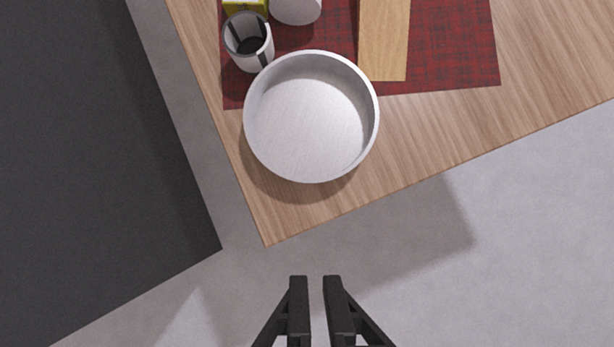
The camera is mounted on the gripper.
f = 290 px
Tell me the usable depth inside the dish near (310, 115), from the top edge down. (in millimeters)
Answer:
23
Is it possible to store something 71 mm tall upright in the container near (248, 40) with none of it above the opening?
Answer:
Nope.
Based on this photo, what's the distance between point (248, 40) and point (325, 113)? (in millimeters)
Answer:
105
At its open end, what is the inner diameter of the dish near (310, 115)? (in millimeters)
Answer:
111
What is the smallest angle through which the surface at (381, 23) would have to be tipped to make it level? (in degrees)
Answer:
16
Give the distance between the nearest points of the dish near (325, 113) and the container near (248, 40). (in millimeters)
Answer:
7
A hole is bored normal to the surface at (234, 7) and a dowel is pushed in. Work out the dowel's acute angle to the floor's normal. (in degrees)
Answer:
89
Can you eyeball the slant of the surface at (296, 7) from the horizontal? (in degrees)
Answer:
90
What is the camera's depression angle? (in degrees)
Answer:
85
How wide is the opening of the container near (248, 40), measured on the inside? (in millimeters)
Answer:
37
